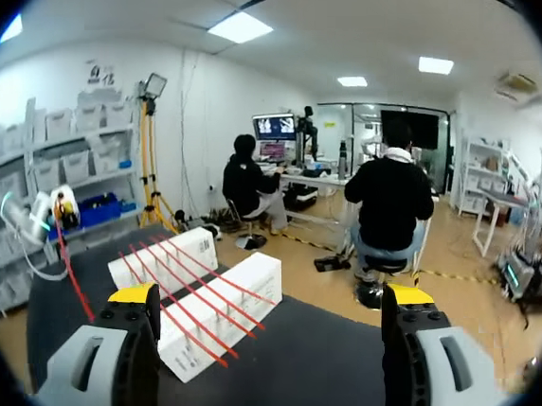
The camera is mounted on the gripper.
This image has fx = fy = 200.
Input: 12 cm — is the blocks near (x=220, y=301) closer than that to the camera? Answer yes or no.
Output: no
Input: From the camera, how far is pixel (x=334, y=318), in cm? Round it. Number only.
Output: 34
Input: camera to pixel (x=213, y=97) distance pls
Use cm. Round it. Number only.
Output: 275
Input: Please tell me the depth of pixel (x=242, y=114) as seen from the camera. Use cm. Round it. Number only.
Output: 335
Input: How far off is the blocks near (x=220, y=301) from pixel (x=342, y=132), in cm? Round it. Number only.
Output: 599
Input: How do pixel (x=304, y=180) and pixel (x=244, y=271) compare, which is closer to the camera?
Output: pixel (x=244, y=271)
